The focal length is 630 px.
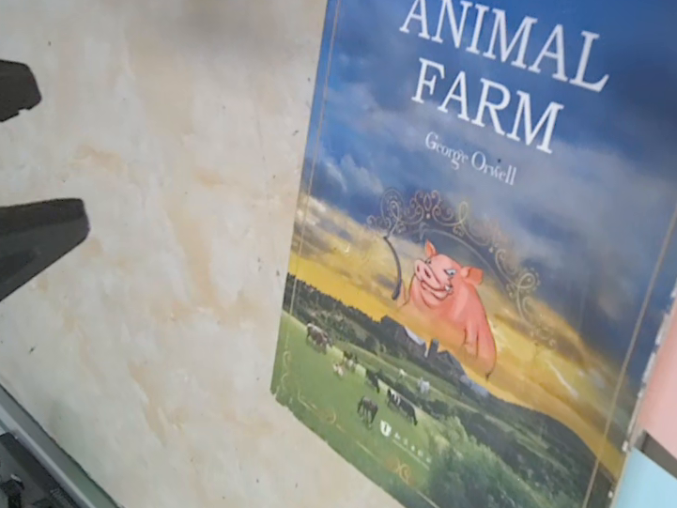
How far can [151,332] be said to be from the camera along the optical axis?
0.37 meters

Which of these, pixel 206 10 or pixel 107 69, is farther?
pixel 107 69

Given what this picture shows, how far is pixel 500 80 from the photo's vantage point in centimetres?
16.8

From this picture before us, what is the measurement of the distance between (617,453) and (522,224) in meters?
0.06

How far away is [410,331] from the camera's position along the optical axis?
216 millimetres

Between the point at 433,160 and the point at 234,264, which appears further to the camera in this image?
the point at 234,264

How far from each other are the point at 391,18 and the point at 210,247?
15.7 cm

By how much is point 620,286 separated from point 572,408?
38 millimetres

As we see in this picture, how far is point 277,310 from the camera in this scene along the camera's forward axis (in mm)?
287

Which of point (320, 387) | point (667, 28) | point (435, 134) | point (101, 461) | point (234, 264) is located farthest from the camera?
point (101, 461)

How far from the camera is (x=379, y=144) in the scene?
20.6 centimetres

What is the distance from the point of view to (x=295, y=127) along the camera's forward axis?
257mm

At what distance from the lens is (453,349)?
203 mm

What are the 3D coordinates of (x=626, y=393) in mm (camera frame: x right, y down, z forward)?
(76, 34, 162)

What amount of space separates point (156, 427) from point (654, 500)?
281 mm

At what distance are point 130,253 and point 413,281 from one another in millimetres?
209

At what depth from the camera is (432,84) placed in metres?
0.19

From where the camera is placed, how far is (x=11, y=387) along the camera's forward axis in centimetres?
52.4

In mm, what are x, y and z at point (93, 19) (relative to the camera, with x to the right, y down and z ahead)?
(-130, -120, 349)

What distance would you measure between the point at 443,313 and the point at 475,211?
0.04 metres

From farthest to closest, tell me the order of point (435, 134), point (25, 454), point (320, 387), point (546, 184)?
point (25, 454), point (320, 387), point (435, 134), point (546, 184)

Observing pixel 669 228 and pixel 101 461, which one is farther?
pixel 101 461

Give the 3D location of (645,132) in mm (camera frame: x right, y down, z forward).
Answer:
(75, -27, 143)
